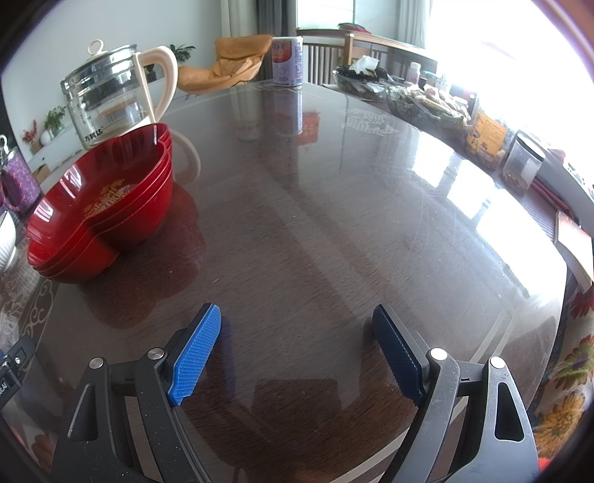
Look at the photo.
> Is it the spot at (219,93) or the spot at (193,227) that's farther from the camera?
The spot at (219,93).
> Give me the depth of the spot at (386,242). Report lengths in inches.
About 6.0 in.
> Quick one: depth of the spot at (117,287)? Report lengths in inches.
About 5.2 in.
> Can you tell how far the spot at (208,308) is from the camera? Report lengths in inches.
About 4.1 in.
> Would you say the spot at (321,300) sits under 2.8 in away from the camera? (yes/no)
No.
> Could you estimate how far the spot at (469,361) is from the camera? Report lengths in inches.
About 3.8 in.
